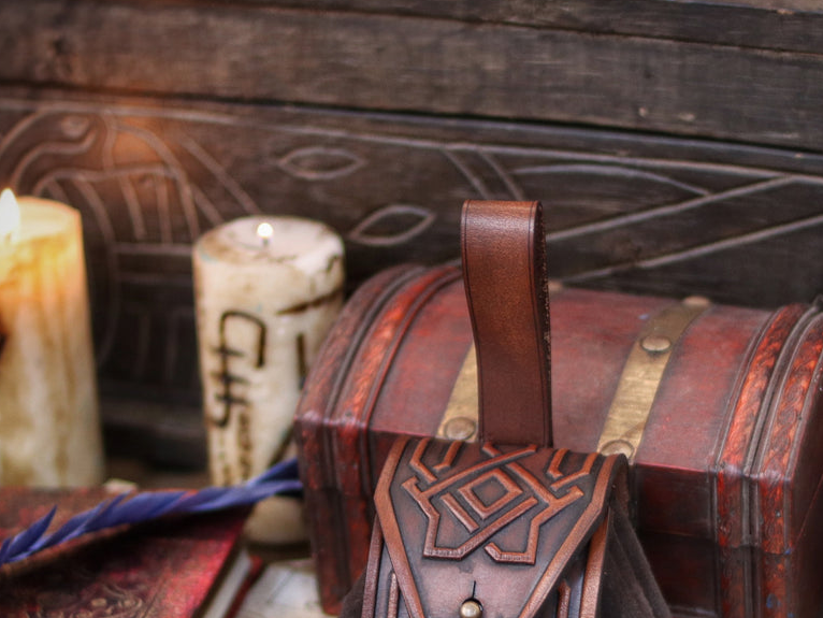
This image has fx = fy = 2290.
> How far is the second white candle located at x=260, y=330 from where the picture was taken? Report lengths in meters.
0.844 m
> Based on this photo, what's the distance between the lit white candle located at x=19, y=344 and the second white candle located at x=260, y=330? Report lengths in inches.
3.6 in
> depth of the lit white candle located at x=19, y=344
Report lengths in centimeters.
85.5 cm
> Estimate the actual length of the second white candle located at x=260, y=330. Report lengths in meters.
0.100 m
